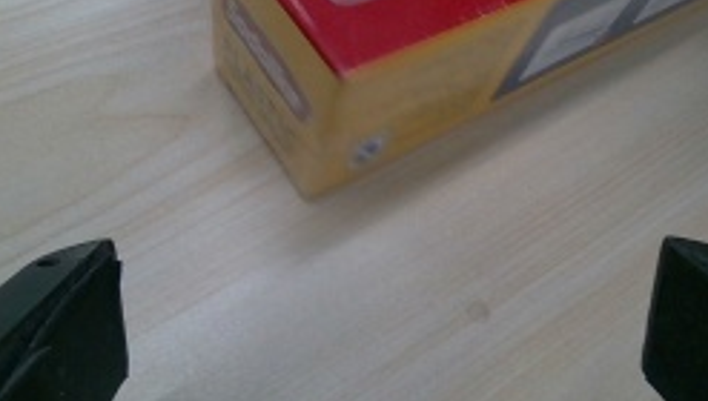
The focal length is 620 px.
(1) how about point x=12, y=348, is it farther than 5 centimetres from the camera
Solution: Yes.
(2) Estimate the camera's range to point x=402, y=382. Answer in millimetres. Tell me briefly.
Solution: In camera coordinates, point x=402, y=382 has a depth of 145 millimetres.
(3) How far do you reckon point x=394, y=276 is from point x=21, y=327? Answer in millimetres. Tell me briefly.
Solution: The estimated distance from point x=21, y=327 to point x=394, y=276 is 101 millimetres.
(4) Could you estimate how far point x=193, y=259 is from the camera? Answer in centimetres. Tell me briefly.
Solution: Measured from the camera, point x=193, y=259 is 14.9 centimetres away.
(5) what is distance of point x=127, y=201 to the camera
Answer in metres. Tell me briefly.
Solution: Seen from the camera, point x=127, y=201 lies at a depth of 0.152 metres.
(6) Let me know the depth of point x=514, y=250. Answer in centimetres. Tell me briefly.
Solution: Along the camera's viewing axis, point x=514, y=250 is 16.9 centimetres out.
